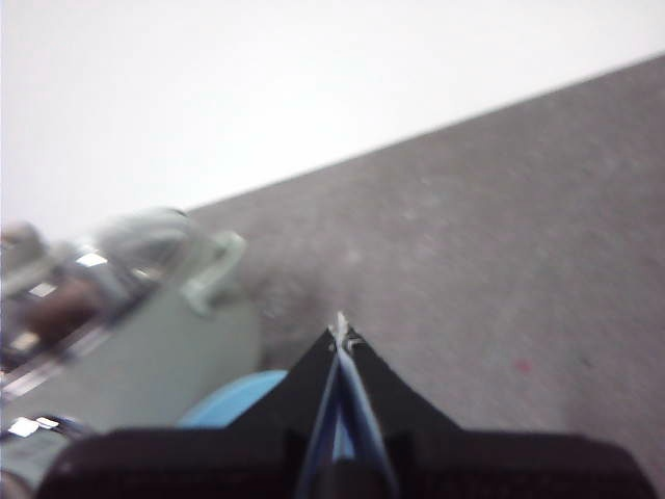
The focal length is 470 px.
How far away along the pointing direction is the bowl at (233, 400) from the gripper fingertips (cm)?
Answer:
14.4 cm
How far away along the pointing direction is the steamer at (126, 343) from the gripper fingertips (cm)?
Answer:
13.1 cm
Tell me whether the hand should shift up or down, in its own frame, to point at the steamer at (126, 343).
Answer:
Down
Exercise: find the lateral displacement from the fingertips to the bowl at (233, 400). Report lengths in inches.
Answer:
2.8 in to the left
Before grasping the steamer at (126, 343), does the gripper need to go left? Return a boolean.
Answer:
True
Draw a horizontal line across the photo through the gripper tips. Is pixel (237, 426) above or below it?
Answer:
Below
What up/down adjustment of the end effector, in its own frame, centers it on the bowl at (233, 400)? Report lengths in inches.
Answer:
5.5 in down
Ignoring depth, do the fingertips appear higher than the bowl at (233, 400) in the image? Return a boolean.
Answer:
True
